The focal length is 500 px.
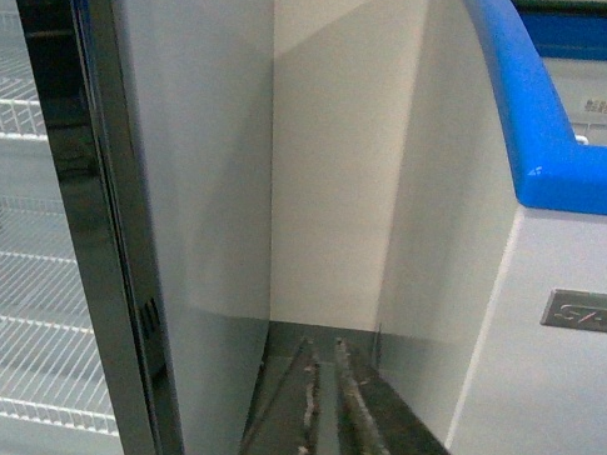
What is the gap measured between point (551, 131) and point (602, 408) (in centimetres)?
17.2

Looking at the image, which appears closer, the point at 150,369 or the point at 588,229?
the point at 588,229

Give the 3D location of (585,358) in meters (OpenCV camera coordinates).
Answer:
(0.158, 0.074, 0.284)

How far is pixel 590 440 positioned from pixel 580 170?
0.188 meters

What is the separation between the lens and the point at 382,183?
0.879m

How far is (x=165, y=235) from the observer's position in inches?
14.69

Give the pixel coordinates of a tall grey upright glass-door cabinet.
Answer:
(91,219)

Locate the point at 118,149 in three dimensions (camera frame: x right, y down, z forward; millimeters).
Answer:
(-110, -46, 292)

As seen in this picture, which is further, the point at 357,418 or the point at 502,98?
the point at 502,98

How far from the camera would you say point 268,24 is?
70.1cm

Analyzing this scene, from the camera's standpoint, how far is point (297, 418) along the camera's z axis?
7.2 cm

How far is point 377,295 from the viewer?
1019 mm

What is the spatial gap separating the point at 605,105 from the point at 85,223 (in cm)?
70.2

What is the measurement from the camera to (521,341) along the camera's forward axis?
28.5 cm

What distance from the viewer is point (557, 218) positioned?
0.809ft

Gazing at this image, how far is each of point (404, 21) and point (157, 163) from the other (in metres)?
0.527

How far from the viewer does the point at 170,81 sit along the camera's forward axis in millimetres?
357

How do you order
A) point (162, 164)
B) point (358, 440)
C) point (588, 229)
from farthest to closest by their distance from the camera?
point (162, 164) > point (588, 229) > point (358, 440)
